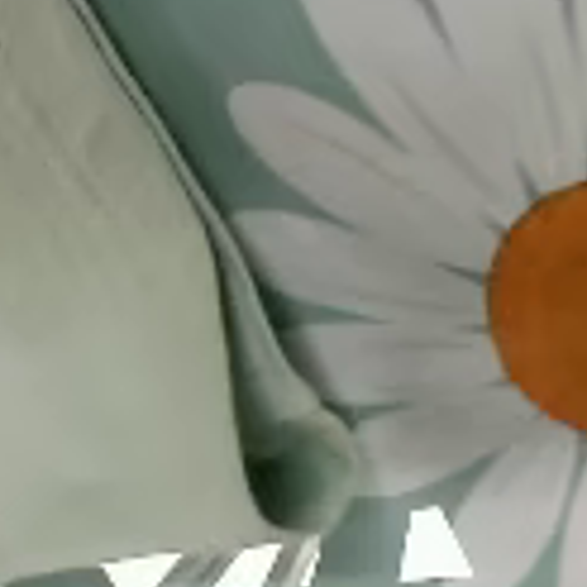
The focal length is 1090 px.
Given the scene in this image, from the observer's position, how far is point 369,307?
0.16 metres

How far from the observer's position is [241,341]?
0.17 meters

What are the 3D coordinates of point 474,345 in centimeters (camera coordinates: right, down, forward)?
(2.5, 0.7, 15.6)

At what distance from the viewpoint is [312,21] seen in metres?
0.15

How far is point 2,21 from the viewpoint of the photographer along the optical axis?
168mm

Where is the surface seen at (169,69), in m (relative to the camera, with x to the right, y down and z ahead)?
(-0.018, -0.031, 0.159)

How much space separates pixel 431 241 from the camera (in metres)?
0.15

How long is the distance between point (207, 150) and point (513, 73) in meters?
0.05

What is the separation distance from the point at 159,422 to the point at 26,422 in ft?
0.11

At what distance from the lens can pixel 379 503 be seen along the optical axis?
17.8 cm

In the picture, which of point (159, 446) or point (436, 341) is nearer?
point (436, 341)

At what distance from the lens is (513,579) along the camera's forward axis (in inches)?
6.77

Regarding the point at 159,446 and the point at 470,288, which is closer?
the point at 470,288

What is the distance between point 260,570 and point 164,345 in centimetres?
4.8

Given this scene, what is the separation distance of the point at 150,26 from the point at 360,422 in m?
0.07

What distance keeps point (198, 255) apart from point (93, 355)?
3.4 centimetres

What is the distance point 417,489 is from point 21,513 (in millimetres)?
95

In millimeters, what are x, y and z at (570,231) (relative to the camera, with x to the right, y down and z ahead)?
(34, -7, 141)

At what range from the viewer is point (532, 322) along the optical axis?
14.9 centimetres

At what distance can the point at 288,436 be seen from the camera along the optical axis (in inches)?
7.07

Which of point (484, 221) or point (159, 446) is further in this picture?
point (159, 446)
